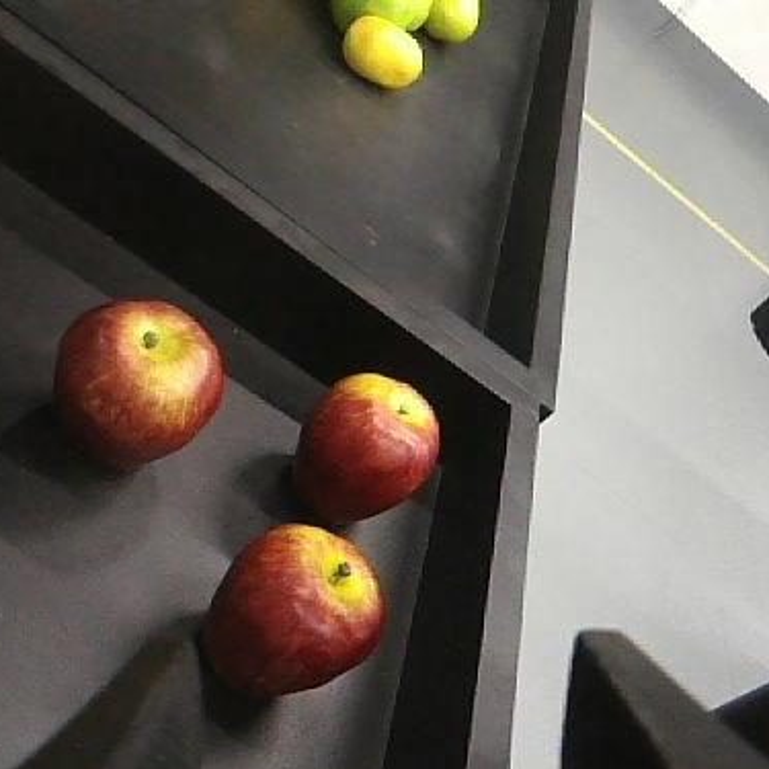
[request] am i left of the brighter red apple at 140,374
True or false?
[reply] False
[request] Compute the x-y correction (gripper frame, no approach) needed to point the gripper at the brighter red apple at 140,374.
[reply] Left 0.111 m, down 0.069 m
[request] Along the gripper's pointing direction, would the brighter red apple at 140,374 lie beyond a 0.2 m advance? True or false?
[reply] True
